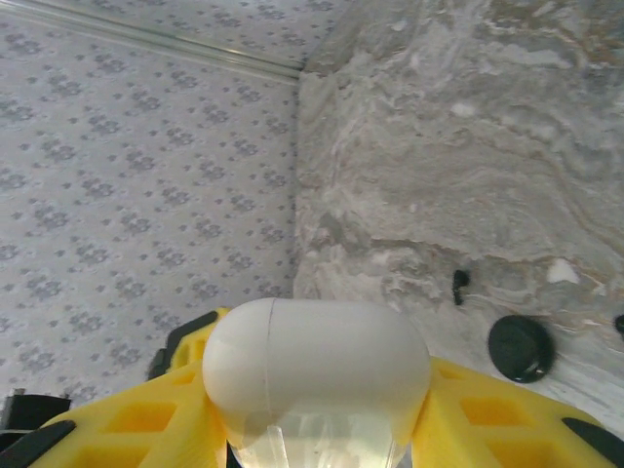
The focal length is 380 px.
<question>Between the spot at pixel (152, 223) and the charging case at pixel (314, 366), what's the distance?</question>
<answer>The distance separating the spot at pixel (152, 223) and the charging case at pixel (314, 366) is roughly 27 in.</answer>
<question>Figure out whether the charging case at pixel (314, 366) or the spot at pixel (367, 129) is nearer the camera.</question>
<answer>The spot at pixel (367, 129) and the charging case at pixel (314, 366) differ in depth, and the closer of them is the charging case at pixel (314, 366).</answer>
<question>Need to know how much deeper the spot at pixel (152, 223) is than the spot at pixel (434, 291).</question>
<answer>Measured from the camera, the spot at pixel (152, 223) sits behind the spot at pixel (434, 291) by 12 in.</answer>
<question>Is the spot at pixel (533, 20) farther from the camera than the spot at pixel (84, 55), or is it the other way around?</question>
<answer>As for the spot at pixel (533, 20) and the spot at pixel (84, 55), the farther away is the spot at pixel (84, 55).</answer>
<question>What's the camera's distance to the spot at pixel (461, 40)?</question>
<answer>The estimated depth of the spot at pixel (461, 40) from the camera is 15 in.</answer>
<question>Distance between the spot at pixel (294, 109) and the spot at pixel (84, 55) please</question>
<answer>The direct distance between the spot at pixel (294, 109) and the spot at pixel (84, 55) works out to 16 in.</answer>
